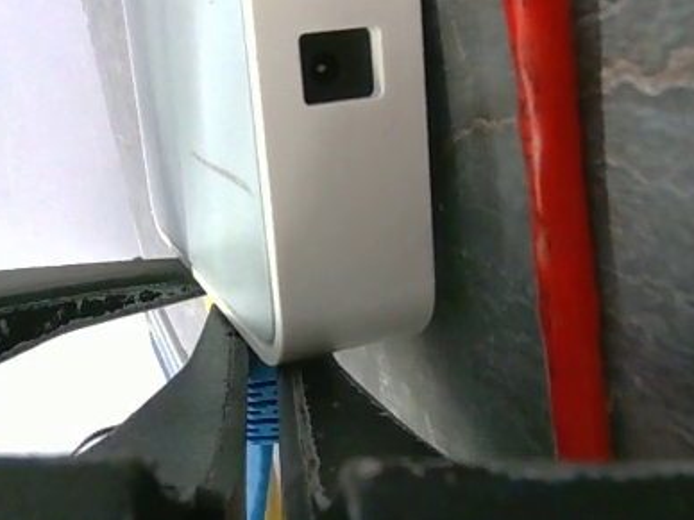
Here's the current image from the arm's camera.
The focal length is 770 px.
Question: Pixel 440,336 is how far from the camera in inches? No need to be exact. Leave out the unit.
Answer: 5

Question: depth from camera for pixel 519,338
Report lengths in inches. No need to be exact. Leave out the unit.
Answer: 4

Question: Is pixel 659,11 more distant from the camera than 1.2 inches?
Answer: yes

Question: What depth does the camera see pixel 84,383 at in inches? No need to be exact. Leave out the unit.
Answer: 26

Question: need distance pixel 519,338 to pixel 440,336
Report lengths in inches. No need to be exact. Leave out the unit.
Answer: 1

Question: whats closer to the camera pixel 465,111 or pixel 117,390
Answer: pixel 465,111

